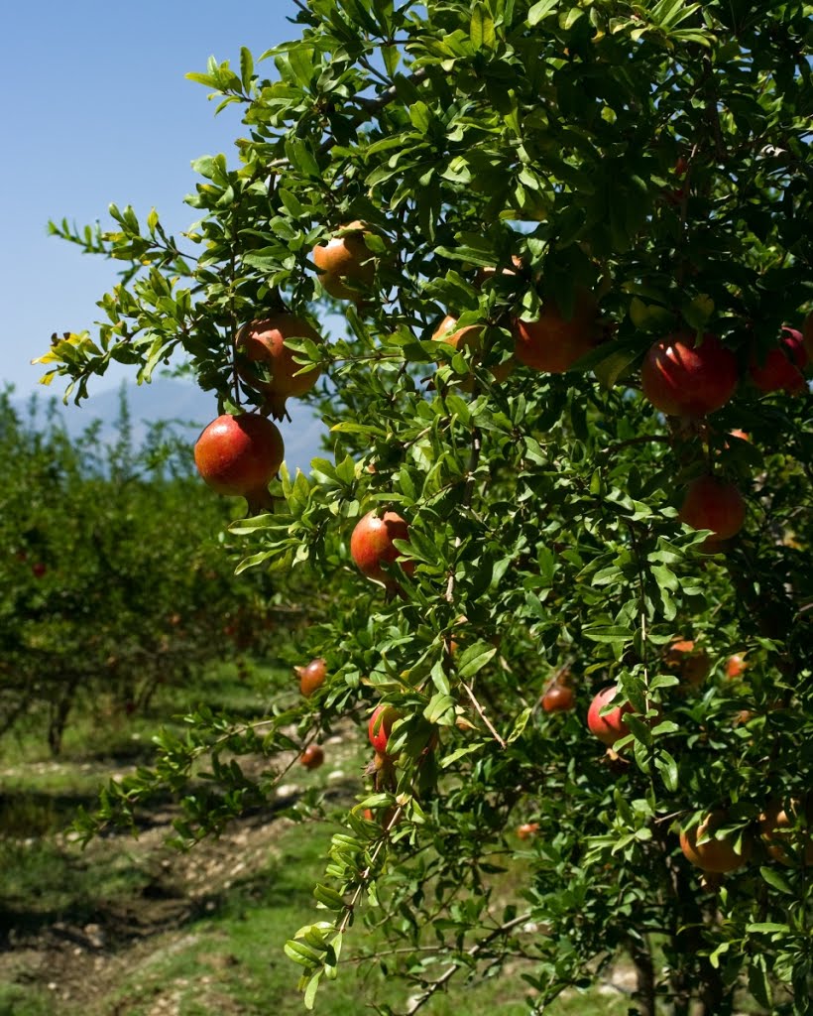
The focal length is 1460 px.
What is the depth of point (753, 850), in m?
1.83
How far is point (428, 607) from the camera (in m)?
1.37
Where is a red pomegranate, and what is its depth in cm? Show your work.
Pixel: (275, 358)
Edge pixels: (269, 315), (283, 418)
Size in pixels = sqrt((283 - 269)**2 + (418 - 315)**2) = 104 px
Physical size ~ 10.7 cm
Distance = focal length * physical size / size in pixels = 1460 * 10.7 / 104 = 150.2 cm
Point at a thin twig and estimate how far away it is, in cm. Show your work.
Pixel: (483, 714)
Edge pixels: (462, 681), (504, 747)
Size in pixels = sqrt((504 - 462)**2 + (747 - 681)**2) = 78 px
Physical size ~ 6.9 cm
Distance = focal length * physical size / size in pixels = 1460 * 6.9 / 78 = 129.2 cm
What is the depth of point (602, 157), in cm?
136.7
